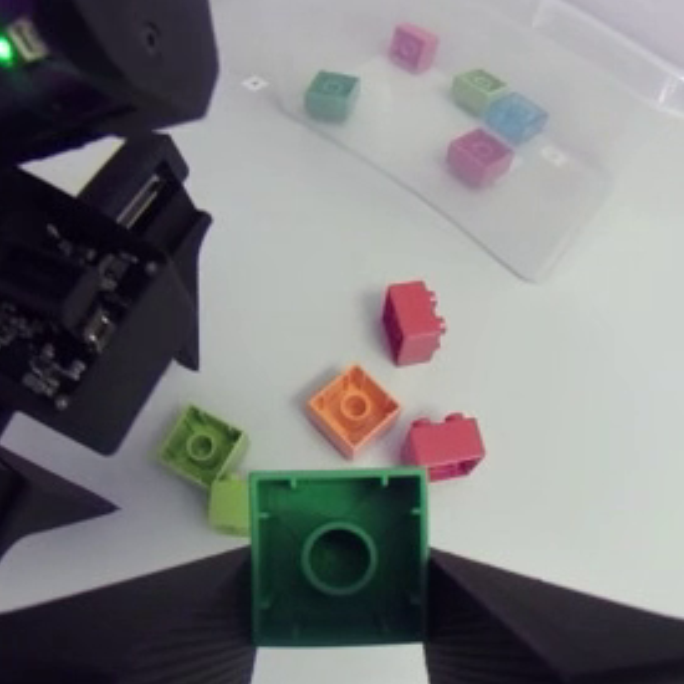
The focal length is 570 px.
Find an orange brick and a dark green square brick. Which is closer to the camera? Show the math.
Orange brick: pixel (351, 411), depth ≈ 27.4 cm
Dark green square brick: pixel (334, 518), depth ≈ 10.3 cm
Comparison: 10.3 < 27.4
Closer: dark green square brick
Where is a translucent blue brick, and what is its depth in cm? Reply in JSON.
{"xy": [516, 118], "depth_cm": 23.2}
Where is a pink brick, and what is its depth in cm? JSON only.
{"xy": [478, 155], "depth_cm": 27.4}
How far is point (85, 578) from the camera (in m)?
0.247
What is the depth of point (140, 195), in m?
0.173
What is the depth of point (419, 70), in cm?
25.0
